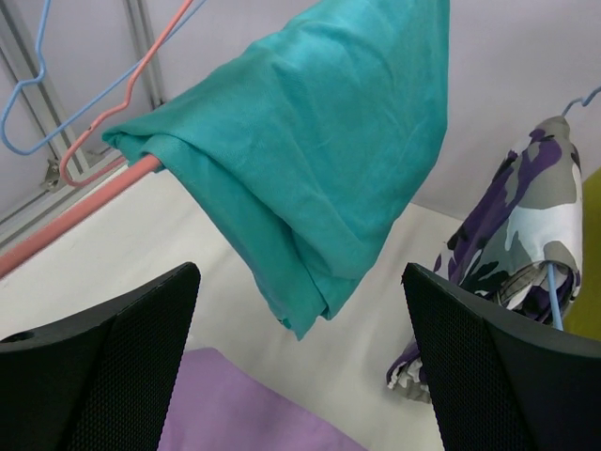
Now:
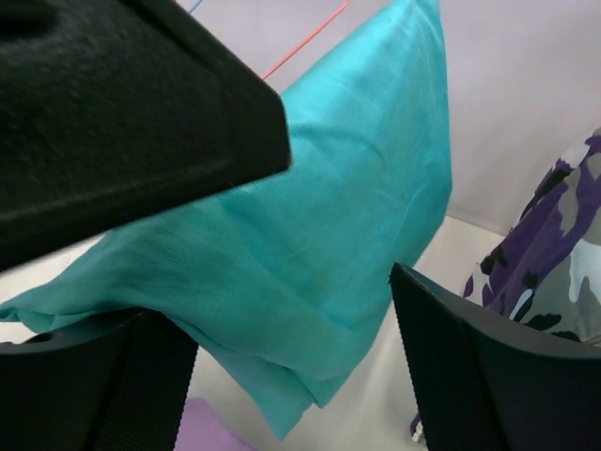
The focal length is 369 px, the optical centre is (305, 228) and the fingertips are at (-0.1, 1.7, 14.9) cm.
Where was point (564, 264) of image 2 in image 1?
[504, 225]
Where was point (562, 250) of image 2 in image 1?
[504, 216]
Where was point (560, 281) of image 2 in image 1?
[500, 238]
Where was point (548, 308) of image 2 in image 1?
[491, 258]
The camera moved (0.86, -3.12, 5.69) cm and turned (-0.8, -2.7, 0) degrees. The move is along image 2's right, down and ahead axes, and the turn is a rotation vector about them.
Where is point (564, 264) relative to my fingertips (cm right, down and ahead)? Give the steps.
Match in image 1: (504, 225)
Lens distortion: small
Without the rotation = (504, 225) rotated by (0.8, 2.7, 0) degrees = (527, 220)
Shift in y = 220 - 264 = -44 px
Pixels from centre = 220 - 228 = -8 px
Depth = (focal length * move down - pixels from centre * move ahead) / shift = (369 * (-3.12) - (-8) * 5.69) / (-44) = (-1151.28 - (-45.52)) / (-44) = -1105.76 / (-44) = 25.1 cm
Right of the camera: about 17.9 cm
Down from the camera: about 2.5 cm
From the fingertips = (right, down, depth) - fingertips = (17.9, 2.5, 25.1) - (-0.1, 1.7, 14.9) = (18.0, 0.8, 10.2) cm
Would the fingertips close on that exact spot? no
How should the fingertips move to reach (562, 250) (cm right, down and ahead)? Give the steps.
Match in image 1: (504, 216)
Lens distortion: small
Without the rotation = (504, 216) rotated by (0.8, 2.7, 0) degrees = (527, 210)
Shift in y = 210 - 250 = -40 px
Pixels from centre = 210 - 228 = -18 px
Depth = (focal length * move down - pixels from centre * move ahead) / shift = (369 * (-3.12) - (-18) * 5.69) / (-40) = (-1151.28 - (-102.42)) / (-40) = -1048.86 / (-40) = 26.2 cm
Right of the camera: about 18.5 cm
Down from the camera: about 1.6 cm
From the fingertips = (right, down, depth) - fingertips = (18.5, 1.6, 26.2) - (-0.1, 1.7, 14.9) = (18.6, -0.1, 11.3) cm
Would the fingertips close on that exact spot? no
